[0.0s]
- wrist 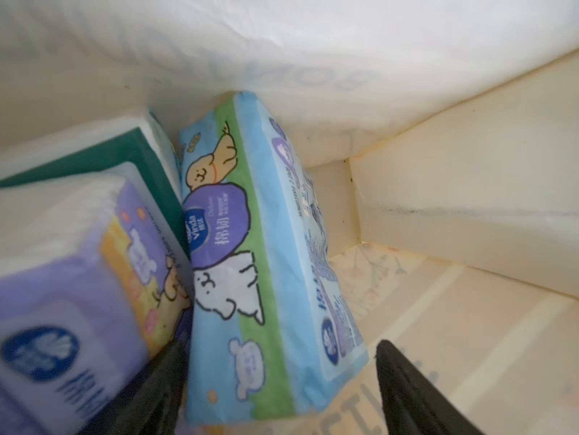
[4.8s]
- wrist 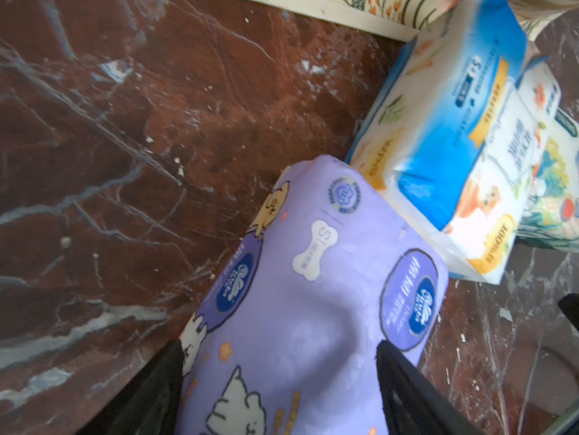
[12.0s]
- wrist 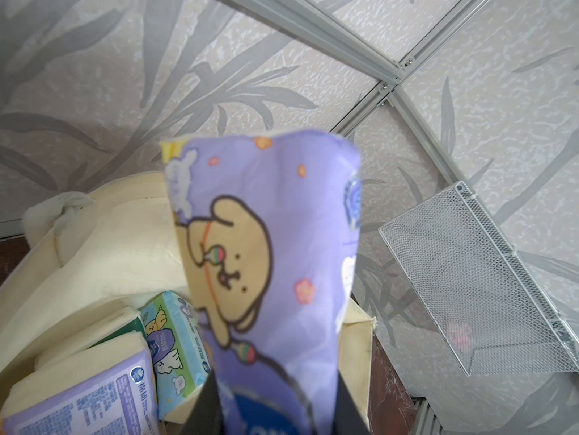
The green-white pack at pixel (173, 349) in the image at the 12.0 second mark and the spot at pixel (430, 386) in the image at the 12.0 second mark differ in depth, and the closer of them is the green-white pack at pixel (173, 349) in the image at the 12.0 second mark.
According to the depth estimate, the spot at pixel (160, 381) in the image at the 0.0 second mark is 3.0 inches from the camera.
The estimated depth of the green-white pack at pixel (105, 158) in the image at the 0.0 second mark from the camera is 3.6 inches.
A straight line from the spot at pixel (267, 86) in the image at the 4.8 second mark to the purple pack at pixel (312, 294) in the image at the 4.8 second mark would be 4.6 inches long.
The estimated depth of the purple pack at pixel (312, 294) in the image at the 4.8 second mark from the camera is 3.7 inches.
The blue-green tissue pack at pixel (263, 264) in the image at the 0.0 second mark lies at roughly 3.8 inches from the camera.
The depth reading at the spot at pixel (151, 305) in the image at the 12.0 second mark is 12.8 inches.
